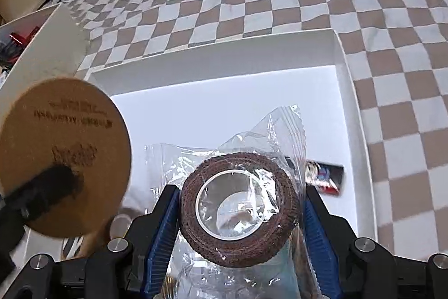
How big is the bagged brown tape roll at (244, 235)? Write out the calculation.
Actual span ≈ 4.7 cm
Edges: (180, 210), (300, 210)
Span in pixels = 300 - 180 = 120 px
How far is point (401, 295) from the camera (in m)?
0.061
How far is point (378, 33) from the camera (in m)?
0.300
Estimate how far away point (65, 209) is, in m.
0.134
